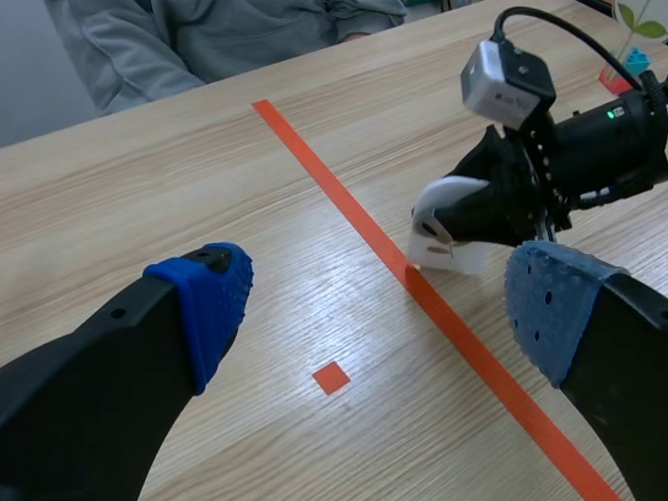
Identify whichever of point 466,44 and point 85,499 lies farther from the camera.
point 466,44
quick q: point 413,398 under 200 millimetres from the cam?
no
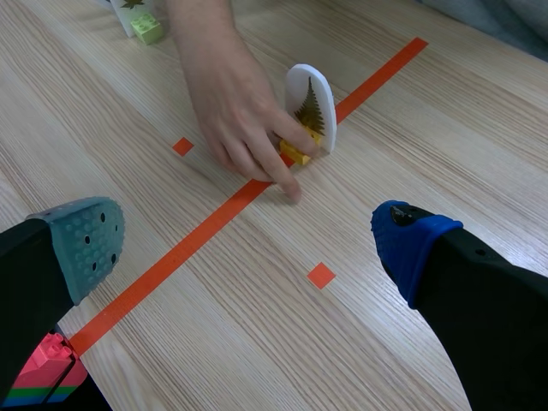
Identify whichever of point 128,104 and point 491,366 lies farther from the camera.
point 128,104
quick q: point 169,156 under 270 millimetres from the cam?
no
